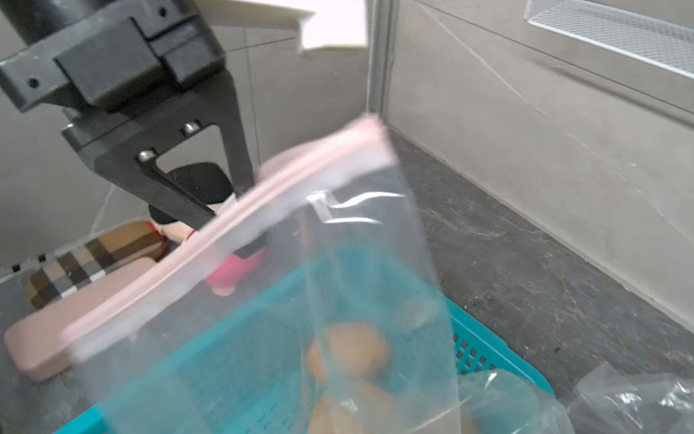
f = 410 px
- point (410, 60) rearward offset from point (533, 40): 21.3 cm
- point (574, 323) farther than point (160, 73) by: 34.7 cm
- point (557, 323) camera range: 50.5 cm
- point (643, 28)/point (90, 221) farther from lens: point (90, 221)
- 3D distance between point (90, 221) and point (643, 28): 79.5 cm
